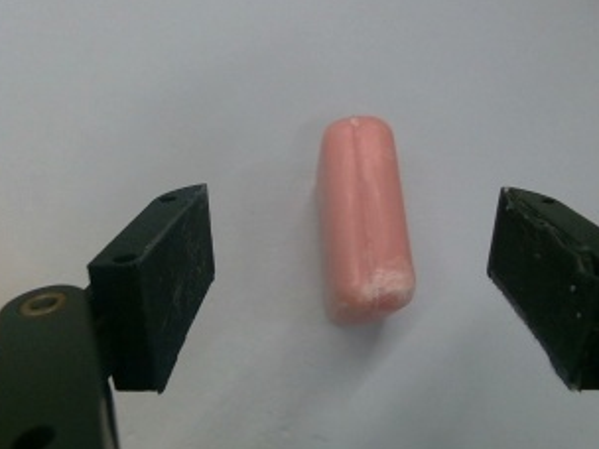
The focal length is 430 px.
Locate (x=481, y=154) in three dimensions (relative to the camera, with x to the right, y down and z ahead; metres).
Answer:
(0.099, -0.038, 0.225)

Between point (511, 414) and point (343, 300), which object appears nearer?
point (343, 300)

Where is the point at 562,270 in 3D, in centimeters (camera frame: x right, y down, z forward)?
(5.0, 0.9, 7.9)

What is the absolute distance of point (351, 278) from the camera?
0.149 meters

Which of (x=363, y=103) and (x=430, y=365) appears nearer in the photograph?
(x=430, y=365)

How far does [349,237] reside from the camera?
0.154 m

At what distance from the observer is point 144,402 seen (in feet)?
0.599

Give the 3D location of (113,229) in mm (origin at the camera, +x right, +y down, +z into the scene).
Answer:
(-88, 2, 209)

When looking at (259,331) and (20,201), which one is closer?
(259,331)

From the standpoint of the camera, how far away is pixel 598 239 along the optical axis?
3.03 inches

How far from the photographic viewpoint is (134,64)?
243 millimetres

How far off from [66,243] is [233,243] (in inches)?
3.07

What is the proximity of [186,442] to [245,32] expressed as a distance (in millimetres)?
215

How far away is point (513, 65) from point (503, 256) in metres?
0.192

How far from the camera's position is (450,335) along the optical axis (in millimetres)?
192

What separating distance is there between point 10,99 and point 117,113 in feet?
0.186

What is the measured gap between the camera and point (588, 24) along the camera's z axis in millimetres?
256

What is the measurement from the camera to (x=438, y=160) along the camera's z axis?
0.223m

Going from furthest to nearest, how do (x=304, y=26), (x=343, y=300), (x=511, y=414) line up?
(x=304, y=26) > (x=511, y=414) > (x=343, y=300)

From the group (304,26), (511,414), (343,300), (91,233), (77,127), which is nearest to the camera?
(343,300)

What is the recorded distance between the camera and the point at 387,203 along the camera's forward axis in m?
0.157

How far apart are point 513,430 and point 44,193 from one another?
0.796ft

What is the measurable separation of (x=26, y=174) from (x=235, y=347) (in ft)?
0.446
